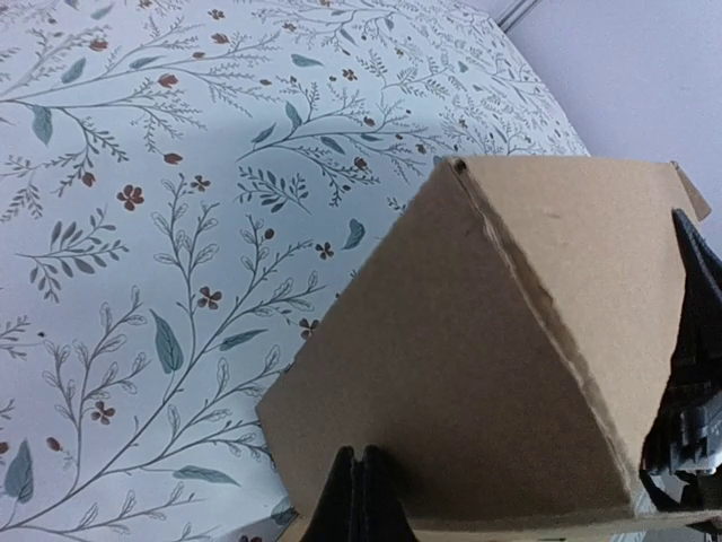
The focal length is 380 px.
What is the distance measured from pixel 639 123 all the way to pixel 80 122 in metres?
0.811

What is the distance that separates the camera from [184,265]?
0.672ft

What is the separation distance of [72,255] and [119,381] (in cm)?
7.4

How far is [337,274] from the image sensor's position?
0.252 m

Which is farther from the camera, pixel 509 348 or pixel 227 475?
pixel 227 475

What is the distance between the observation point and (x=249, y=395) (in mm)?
196

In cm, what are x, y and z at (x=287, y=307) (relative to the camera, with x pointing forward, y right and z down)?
(22.6, -4.2, 2.5)

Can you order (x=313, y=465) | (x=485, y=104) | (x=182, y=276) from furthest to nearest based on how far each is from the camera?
(x=485, y=104) > (x=182, y=276) > (x=313, y=465)

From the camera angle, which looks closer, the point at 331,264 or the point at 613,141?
the point at 331,264

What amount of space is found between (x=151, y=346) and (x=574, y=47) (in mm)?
839

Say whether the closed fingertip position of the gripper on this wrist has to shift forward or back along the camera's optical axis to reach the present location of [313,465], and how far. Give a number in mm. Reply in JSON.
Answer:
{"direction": "forward", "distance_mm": 50}

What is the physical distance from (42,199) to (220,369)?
14.9 centimetres

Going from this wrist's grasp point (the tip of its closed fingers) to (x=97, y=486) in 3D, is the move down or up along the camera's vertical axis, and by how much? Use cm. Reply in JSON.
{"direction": "down", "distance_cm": 5.6}

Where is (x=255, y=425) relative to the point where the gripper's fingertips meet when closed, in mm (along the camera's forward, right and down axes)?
(99, -56, 34)

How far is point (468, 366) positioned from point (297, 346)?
0.163 metres

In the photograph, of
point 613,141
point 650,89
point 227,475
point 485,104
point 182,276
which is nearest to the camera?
point 227,475

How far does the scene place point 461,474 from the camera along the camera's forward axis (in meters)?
0.075

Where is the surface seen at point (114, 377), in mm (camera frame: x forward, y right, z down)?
(165, -124, 57)

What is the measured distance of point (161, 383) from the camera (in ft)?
0.577

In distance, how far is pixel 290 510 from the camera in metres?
0.180

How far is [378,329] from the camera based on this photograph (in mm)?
93

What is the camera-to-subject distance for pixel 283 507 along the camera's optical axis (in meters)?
0.179

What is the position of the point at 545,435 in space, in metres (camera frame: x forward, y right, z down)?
(0.058, 0.033, 0.030)

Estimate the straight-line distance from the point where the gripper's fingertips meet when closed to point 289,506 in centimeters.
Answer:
12.5

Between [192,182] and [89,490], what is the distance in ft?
0.618

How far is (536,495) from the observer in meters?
0.059

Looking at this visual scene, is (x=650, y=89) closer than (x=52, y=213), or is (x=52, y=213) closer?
(x=52, y=213)
